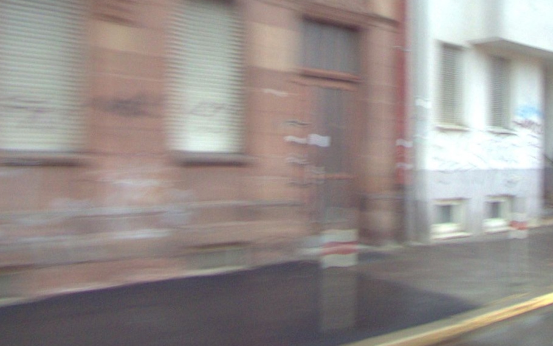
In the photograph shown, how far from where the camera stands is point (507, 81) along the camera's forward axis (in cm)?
1190

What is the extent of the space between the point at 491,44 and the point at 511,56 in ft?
3.13

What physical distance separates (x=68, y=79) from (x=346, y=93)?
15.4 feet

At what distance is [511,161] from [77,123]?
28.2 feet

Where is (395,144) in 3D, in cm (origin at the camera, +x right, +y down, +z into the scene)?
(190, -44, 958)

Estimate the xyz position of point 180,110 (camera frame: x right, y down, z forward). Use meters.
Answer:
(-1.18, -0.74, 7.40)

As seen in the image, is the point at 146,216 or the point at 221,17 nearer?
the point at 146,216

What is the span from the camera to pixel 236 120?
7.92m

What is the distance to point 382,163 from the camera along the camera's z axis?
30.8 ft

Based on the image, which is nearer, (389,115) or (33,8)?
(33,8)

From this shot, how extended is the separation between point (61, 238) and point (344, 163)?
15.0 ft

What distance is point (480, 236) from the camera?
1074cm

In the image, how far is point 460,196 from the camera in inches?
432

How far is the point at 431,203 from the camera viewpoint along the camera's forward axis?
1019 centimetres

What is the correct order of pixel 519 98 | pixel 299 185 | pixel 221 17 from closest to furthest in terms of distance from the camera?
pixel 221 17 < pixel 299 185 < pixel 519 98

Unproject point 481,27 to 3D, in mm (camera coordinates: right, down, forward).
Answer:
(3698, -2530, 10713)

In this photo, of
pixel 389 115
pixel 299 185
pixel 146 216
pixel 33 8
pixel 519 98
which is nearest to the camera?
pixel 33 8

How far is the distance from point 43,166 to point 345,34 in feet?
16.5

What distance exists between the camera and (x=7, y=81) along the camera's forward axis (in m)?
6.13

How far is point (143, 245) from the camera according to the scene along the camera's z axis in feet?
21.9

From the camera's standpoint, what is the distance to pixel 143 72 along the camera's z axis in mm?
6758

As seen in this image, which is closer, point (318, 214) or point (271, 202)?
point (271, 202)

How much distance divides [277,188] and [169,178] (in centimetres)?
163
